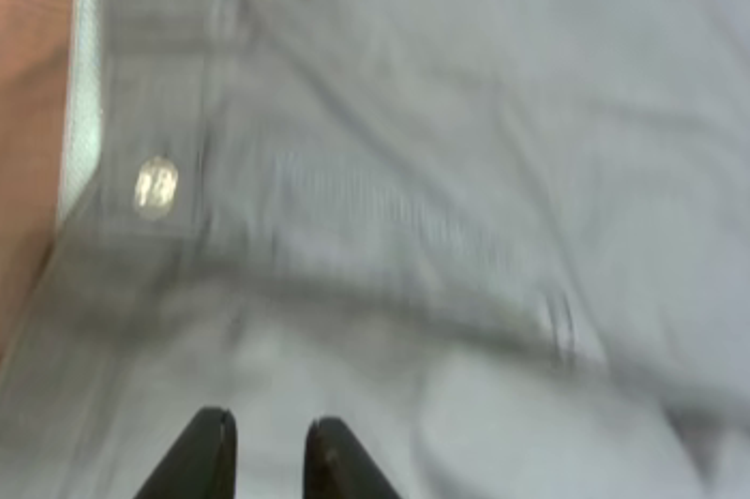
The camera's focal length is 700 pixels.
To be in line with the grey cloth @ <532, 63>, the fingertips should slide 10.6 centimeters to the right.
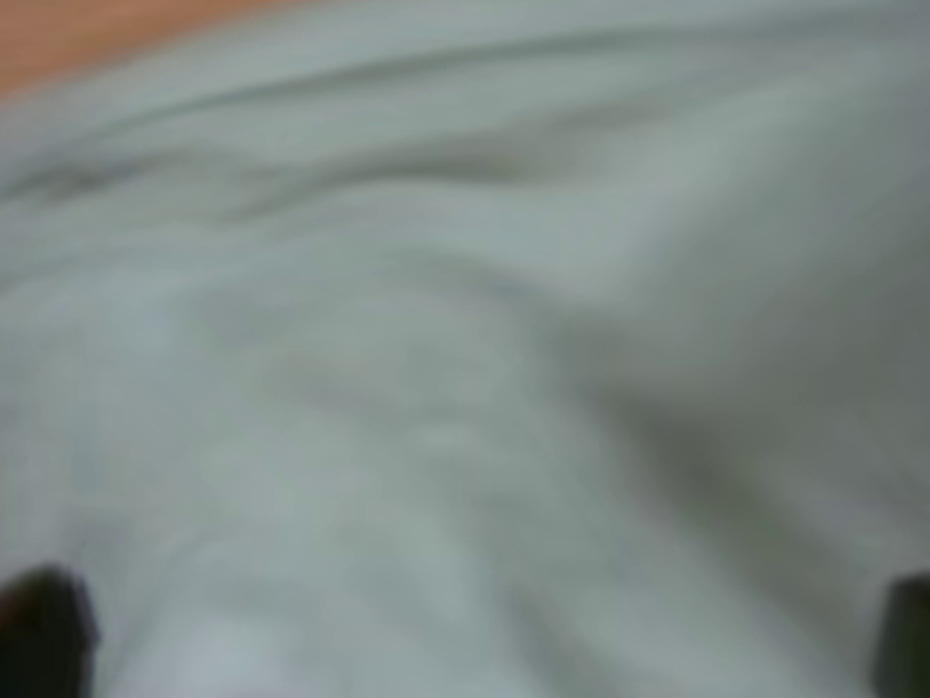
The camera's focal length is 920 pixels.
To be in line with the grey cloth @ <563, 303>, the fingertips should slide 1.9 centimeters to the right.
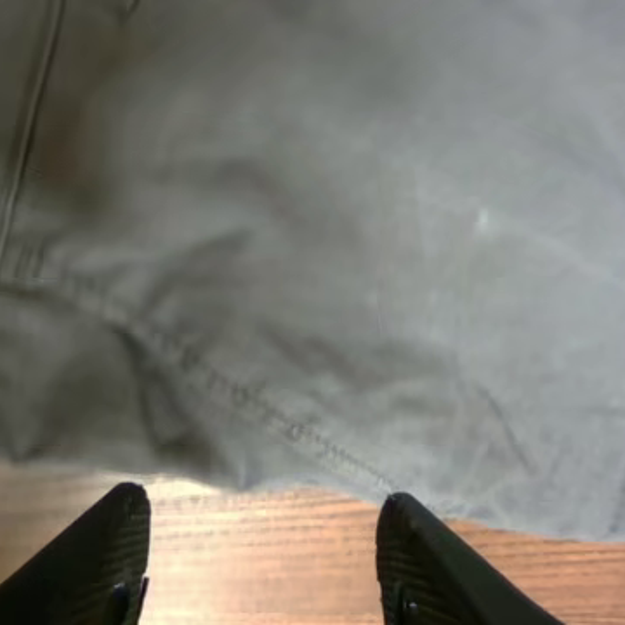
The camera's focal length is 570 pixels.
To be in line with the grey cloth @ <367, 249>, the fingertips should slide 2.6 centimeters to the right.
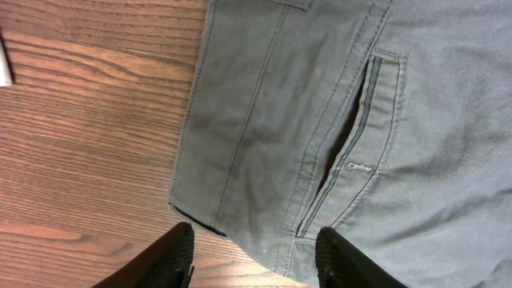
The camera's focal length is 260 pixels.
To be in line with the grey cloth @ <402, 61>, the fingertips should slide 8.7 centimeters to the right.
